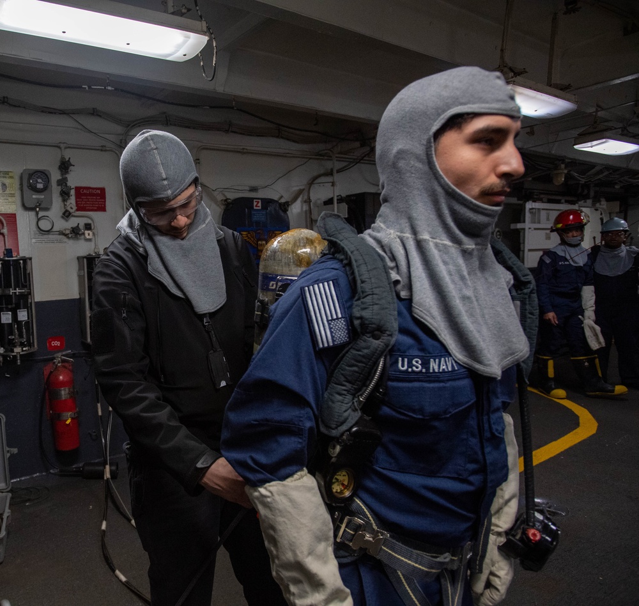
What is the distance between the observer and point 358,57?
4.17m

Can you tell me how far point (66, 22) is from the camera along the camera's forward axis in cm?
233

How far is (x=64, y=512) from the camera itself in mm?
3377

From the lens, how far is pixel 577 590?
2.43 metres

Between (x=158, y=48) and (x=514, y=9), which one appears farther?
(x=514, y=9)

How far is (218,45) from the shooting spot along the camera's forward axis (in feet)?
11.5

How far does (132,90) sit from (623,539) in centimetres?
482

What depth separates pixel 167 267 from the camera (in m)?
1.62

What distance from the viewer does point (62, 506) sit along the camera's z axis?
11.3 feet

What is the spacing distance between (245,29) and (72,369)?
295 cm

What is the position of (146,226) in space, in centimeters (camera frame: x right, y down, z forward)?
(-61, -27, 166)

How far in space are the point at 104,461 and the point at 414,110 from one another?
3973 millimetres

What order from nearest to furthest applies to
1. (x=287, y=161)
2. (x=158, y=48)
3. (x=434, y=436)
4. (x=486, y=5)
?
(x=434, y=436) < (x=158, y=48) < (x=486, y=5) < (x=287, y=161)

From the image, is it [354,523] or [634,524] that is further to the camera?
[634,524]

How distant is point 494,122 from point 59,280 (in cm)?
381

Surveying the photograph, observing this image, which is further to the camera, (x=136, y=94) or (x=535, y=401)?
(x=535, y=401)

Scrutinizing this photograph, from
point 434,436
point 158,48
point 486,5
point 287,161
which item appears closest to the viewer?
point 434,436

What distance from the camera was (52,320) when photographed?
384cm

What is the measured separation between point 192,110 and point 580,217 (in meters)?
4.63

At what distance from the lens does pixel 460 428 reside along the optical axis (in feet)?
3.43

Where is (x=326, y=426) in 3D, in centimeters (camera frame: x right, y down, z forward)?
(2, 26, 98)

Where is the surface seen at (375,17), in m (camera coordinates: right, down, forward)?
(0.36, -1.84, 3.04)

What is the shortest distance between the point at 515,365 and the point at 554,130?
647cm
